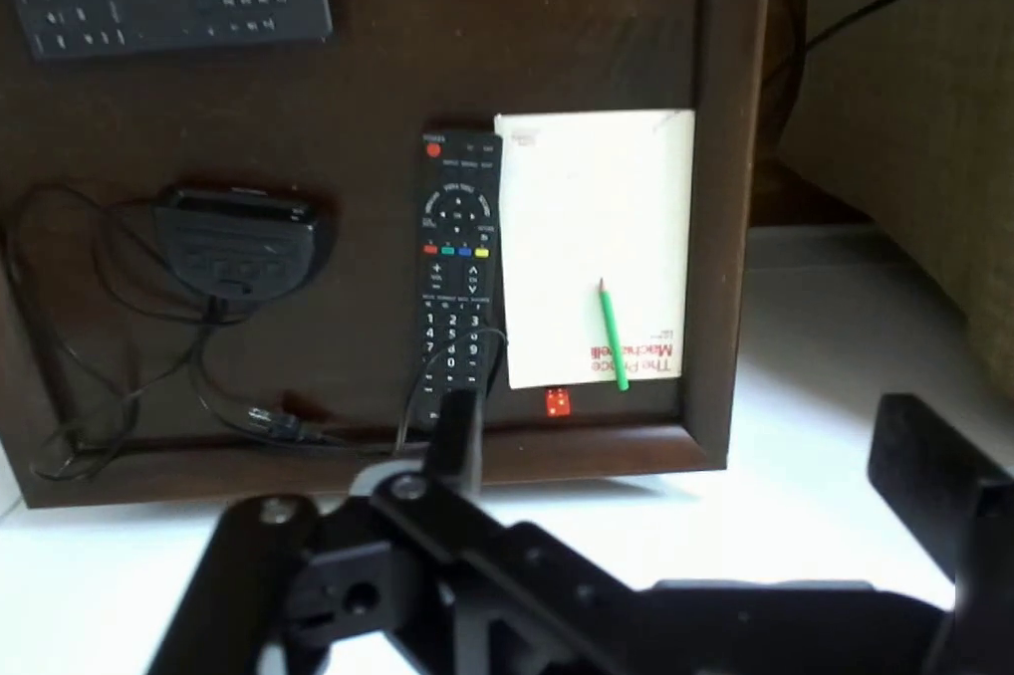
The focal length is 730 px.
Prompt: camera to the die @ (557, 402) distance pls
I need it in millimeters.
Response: 531 mm.

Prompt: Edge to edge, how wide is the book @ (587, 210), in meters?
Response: 0.125 m.

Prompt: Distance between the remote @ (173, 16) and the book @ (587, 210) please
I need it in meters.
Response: 0.264 m.

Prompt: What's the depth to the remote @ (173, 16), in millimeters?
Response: 407 mm.

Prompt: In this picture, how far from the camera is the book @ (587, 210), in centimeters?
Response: 47.9 cm.

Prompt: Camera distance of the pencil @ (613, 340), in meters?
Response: 0.508 m.

